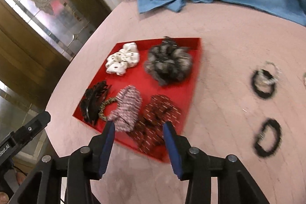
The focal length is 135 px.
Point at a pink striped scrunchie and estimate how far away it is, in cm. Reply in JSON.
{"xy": [128, 109], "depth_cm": 19.4}
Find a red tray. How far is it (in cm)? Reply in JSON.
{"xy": [193, 78], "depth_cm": 20.4}
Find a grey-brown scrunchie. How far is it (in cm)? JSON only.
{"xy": [168, 65], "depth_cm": 22.4}
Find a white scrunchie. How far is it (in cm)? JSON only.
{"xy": [123, 58], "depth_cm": 32.4}
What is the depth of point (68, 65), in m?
0.898
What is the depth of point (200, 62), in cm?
24.8
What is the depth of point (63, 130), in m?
0.343
